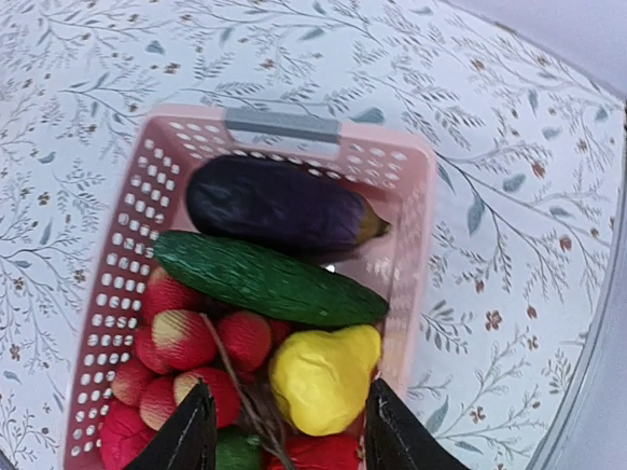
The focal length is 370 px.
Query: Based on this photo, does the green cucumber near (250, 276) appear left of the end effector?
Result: yes
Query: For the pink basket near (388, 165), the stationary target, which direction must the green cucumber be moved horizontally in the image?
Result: right
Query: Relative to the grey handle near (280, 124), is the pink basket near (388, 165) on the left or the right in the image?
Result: right
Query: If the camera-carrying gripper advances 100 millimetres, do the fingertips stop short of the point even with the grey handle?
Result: yes
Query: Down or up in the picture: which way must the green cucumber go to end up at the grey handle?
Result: up
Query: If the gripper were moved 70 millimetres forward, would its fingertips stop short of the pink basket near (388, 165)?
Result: yes
